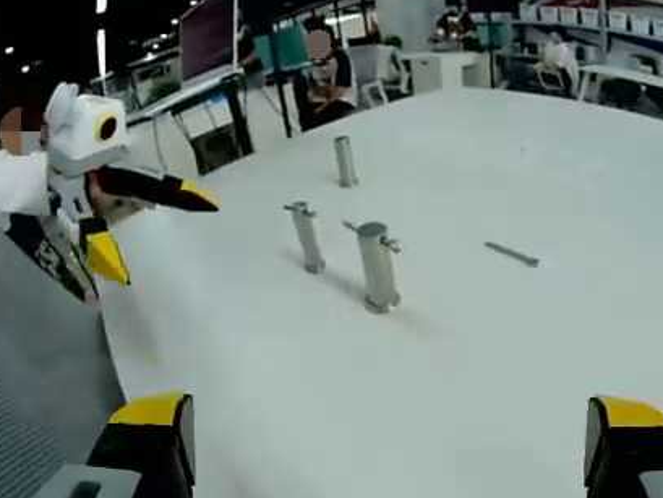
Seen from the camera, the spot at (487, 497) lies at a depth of 120 millimetres.
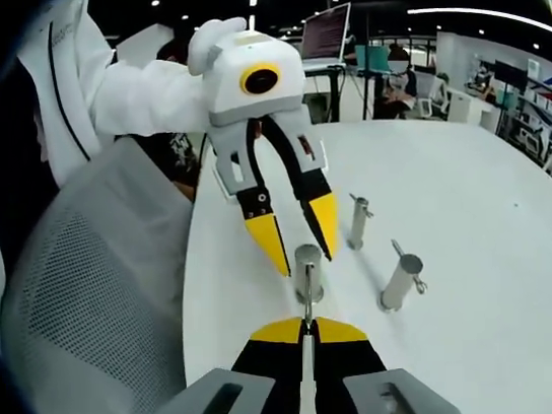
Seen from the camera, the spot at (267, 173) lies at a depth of 388 millimetres.
